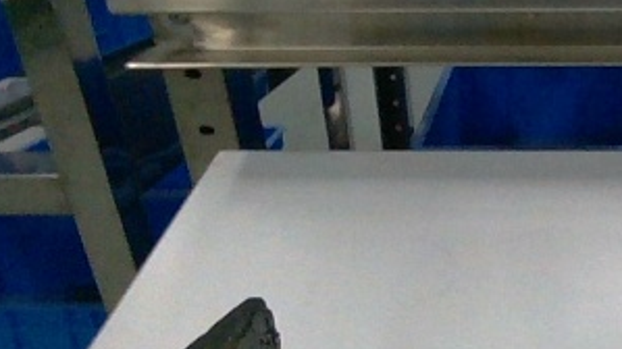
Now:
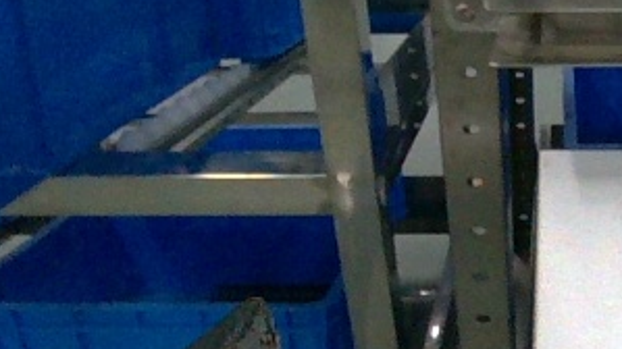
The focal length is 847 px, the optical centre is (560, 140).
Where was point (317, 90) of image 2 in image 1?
[37, 93]
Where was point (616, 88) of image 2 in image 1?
[501, 89]
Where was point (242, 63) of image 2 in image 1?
hidden
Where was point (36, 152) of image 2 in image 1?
out of view
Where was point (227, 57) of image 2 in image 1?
hidden
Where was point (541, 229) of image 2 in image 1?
[180, 229]
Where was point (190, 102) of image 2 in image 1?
out of view
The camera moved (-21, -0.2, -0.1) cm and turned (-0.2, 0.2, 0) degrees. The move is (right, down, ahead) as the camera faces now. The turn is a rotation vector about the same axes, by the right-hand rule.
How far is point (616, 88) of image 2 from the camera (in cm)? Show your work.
Match in image 1: (501, 89)
Lens distortion: small
Without the rotation = (501, 89) rotated by (0.2, -0.2, 0) degrees = (498, 86)
Parallax in x = 498 - 616 = -118 px
Pixels from centre = 498 - 560 = -62 px
Depth = (focal length * move right - pixels from centre * move ahead) / parallax = (847 * (-21) - (-62) * (-0.1)) / (-118) = (-17787 - 6.2) / (-118) = -17793.2 / (-118) = 150.8 cm
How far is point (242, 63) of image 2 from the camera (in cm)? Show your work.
Match in image 1: hidden, so can't triangulate
Depth by eye ≈ 95.2 cm
